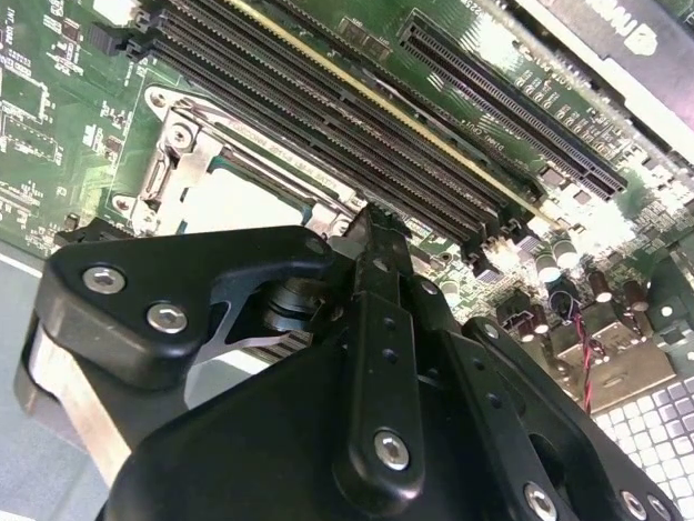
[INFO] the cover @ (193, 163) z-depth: 0.162 metres.
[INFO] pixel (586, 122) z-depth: 0.141 metres.
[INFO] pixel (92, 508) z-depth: 0.173 metres.
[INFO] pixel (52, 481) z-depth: 0.171 metres.
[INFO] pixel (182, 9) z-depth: 0.131 metres.
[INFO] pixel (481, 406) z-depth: 0.078 metres.
